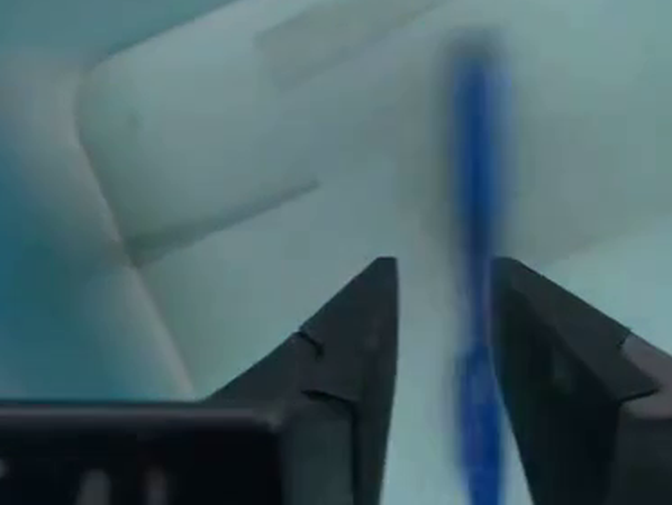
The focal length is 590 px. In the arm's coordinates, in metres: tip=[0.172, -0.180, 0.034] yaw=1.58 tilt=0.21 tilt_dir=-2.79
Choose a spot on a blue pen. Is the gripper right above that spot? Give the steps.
Blue pen: pixel (478, 199)
Going straight down, the gripper lands at: (452, 225)
Gap right in the picture ≈ 0.007 m
Gap up in the picture ≈ 0.007 m
Picture right, in the arm's axes = (cos(yaw), sin(yaw)) = (cos(1.58), sin(1.58)) = (-0.009, 1.000)
Picture up, in the arm's axes = (-sin(yaw), cos(yaw)) = (-1.000, -0.009)
Move = gap right × picture right + gap up × picture up = 0.007 × (-0.009, 1.000) + 0.007 × (-1.000, -0.009) = (-0.007, 0.007) m
New position = tip + move = (0.172, -0.180) + (-0.007, 0.007) = (0.165, -0.173) m
Distance to move = √((-0.007)² + 0.007²) = 0.010 m
Lined up (within 0.02 m)? 0.010 < 0.02, so yes
